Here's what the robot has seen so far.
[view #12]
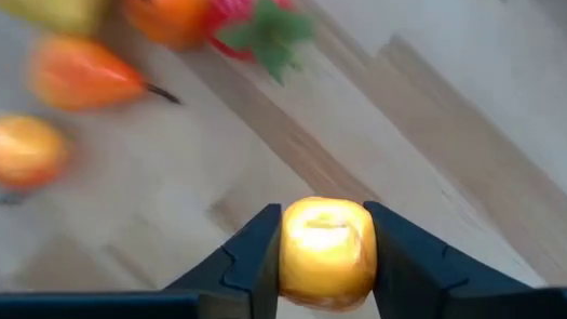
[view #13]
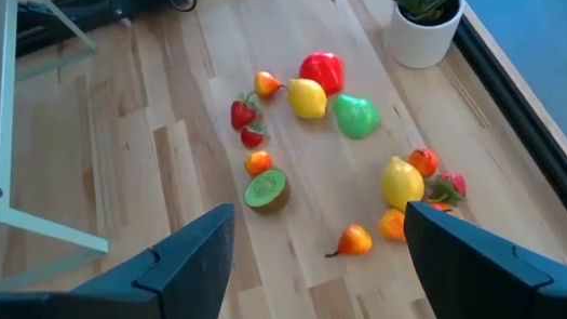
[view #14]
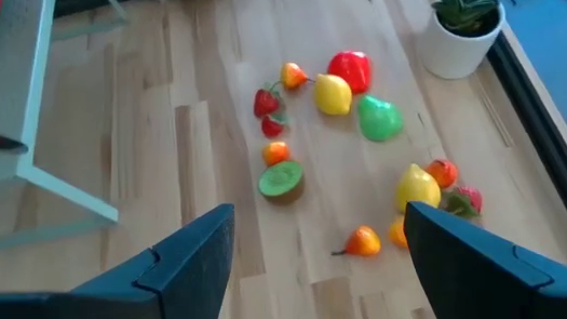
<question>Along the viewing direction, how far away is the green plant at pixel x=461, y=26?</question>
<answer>Its depth is about 37 centimeters.</answer>
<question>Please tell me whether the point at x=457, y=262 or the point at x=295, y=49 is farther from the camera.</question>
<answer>It's the point at x=295, y=49.</answer>
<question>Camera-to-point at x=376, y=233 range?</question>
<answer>That's 37 centimeters.</answer>
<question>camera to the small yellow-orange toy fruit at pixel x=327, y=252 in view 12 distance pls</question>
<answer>Depth: 8 centimeters.</answer>
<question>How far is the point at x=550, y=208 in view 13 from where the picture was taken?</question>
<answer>Depth: 34 centimeters.</answer>
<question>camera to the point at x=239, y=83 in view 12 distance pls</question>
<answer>Somewhere near 15 centimeters.</answer>
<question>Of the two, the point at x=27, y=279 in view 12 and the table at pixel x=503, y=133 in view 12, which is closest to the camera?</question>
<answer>The nearer one is the table at pixel x=503, y=133 in view 12.</answer>
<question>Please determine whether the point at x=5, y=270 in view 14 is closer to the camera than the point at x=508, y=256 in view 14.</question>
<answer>no</answer>
